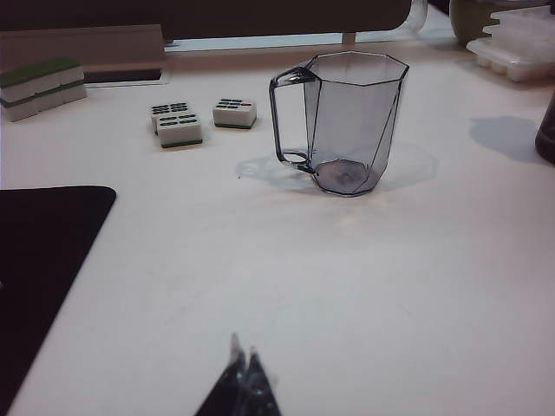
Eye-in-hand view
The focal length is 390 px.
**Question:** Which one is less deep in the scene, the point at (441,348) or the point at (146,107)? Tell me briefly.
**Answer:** Closer: the point at (441,348)

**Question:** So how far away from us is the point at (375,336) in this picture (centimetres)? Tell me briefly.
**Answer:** Close to 23.5 centimeters.

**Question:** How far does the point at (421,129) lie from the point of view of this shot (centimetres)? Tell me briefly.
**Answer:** Maybe 44.8 centimeters.

